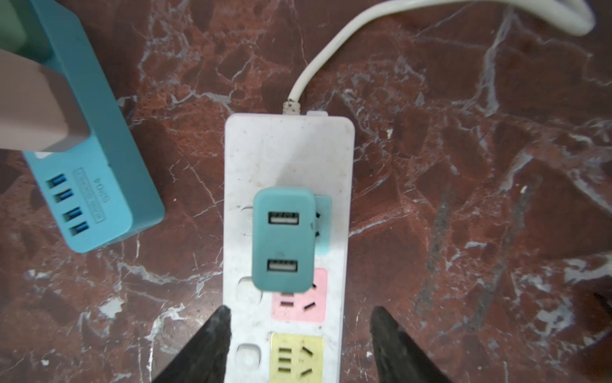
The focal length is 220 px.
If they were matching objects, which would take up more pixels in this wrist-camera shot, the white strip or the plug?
the plug
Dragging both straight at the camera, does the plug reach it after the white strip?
no
